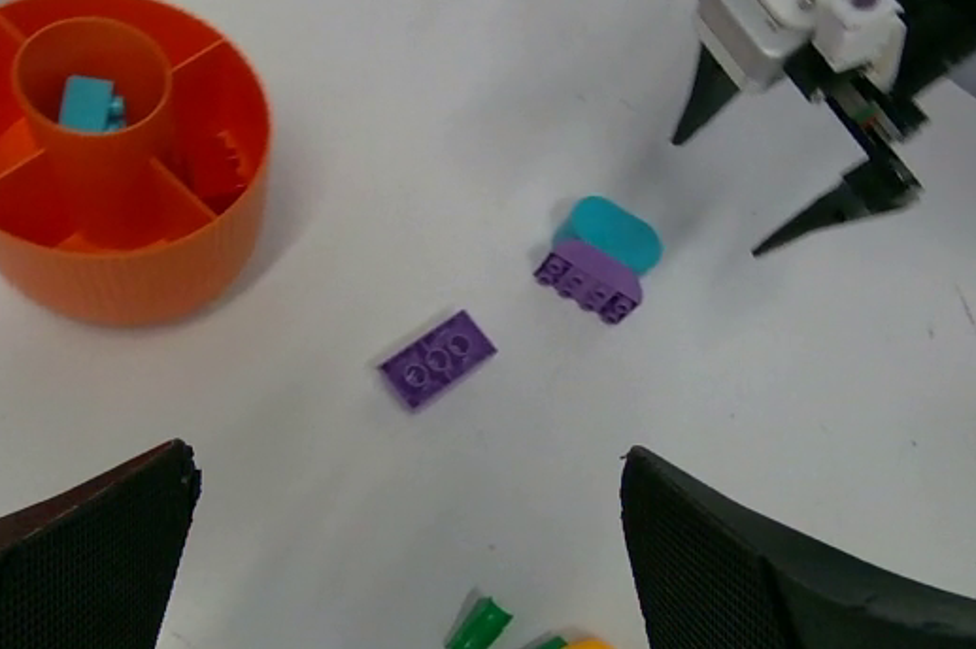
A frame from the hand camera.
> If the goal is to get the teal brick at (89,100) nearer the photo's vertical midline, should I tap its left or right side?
Left
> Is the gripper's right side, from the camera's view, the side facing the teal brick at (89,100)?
No
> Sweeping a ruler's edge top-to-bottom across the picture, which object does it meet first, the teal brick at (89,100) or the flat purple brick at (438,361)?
The teal brick
